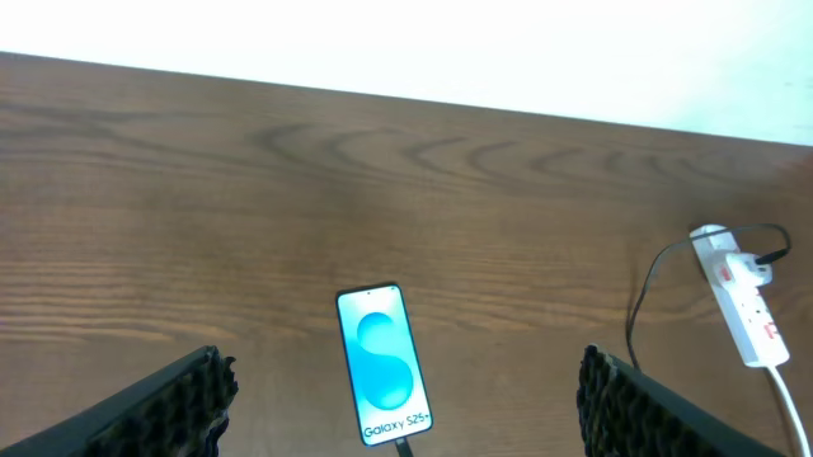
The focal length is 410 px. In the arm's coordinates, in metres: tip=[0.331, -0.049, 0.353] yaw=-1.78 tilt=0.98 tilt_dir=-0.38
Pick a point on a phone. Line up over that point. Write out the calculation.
Phone: at (394, 413)
Going straight down, the gripper lands at: (318, 436)
Offset right in the image ≈ 0.073 m
Offset up in the image ≈ 0.022 m
Image right, in the arm's axes = (cos(yaw), sin(yaw)) = (cos(-1.78), sin(-1.78)) = (-0.208, -0.978)
Image up, in the arm's axes = (-sin(yaw), cos(yaw)) = (0.978, -0.208)
Move = offset right × image right + offset up × image up = 0.073 × (-0.208, -0.978) + 0.022 × (0.978, -0.208) = (0.006, -0.076) m
Goal = tip + move = (0.331, -0.049) + (0.006, -0.076) = (0.337, -0.125) m
Length of the move = √(0.006² + (-0.076)²) = 0.076 m
Lined up already (within 0.02 m)? 0.076 ≥ 0.02, so no
